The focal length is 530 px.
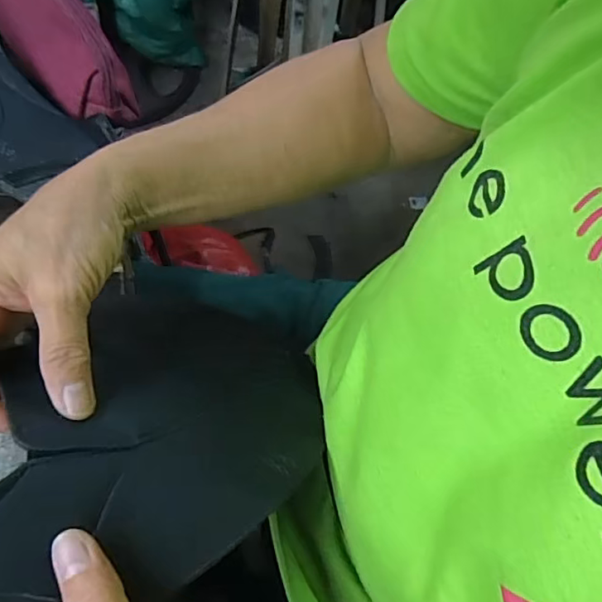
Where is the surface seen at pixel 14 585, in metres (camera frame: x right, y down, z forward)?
(-0.104, 0.103, 0.184)

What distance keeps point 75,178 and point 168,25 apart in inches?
54.51

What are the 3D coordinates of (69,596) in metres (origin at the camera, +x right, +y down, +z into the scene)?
(-0.084, 0.106, 0.185)

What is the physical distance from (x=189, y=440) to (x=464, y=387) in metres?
0.127

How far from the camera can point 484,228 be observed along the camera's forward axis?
0.707ft

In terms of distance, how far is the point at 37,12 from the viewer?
41.5 centimetres

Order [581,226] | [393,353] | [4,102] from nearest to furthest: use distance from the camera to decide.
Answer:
[581,226] → [393,353] → [4,102]

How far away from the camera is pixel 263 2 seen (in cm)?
133.4

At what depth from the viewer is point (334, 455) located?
0.982ft

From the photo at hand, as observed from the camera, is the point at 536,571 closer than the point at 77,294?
Yes

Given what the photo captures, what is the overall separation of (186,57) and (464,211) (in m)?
1.524

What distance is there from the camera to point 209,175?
0.291 meters

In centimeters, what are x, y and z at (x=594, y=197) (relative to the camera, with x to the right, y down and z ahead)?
(9.1, -3.3, 18.1)

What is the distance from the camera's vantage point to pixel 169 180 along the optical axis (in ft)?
0.905

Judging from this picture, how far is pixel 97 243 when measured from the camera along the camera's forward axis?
0.238m

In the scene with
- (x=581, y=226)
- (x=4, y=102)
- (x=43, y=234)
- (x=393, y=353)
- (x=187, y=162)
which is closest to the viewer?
(x=581, y=226)

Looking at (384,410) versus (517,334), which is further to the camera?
(384,410)

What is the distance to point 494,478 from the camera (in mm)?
209

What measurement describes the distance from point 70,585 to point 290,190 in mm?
233

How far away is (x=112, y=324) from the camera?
31.3cm

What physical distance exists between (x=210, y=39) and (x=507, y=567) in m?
1.695

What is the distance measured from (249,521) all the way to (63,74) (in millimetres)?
369

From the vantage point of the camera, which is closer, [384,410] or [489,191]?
[489,191]
